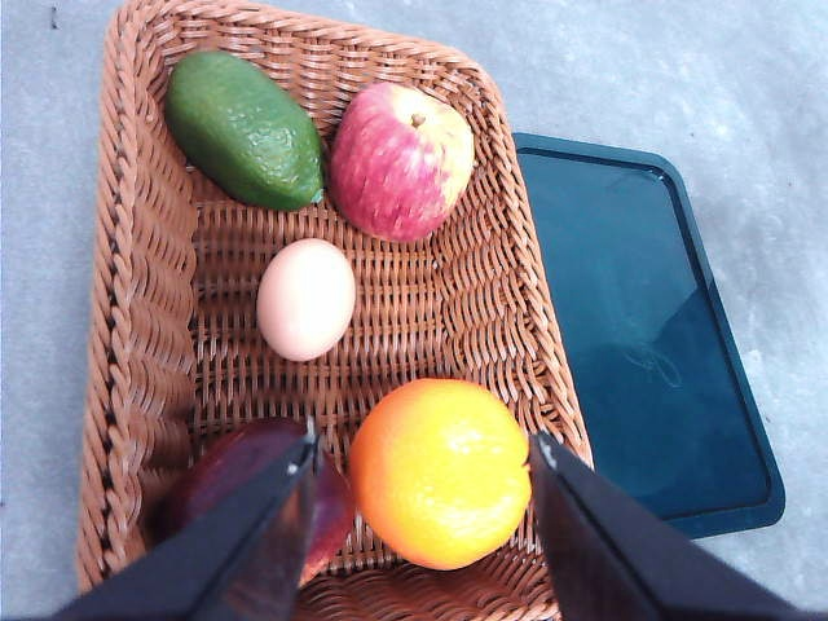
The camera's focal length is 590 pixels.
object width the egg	4 cm
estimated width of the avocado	5 cm
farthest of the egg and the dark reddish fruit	the egg
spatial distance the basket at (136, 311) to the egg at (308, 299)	7 cm
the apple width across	7 cm
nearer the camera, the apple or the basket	the basket
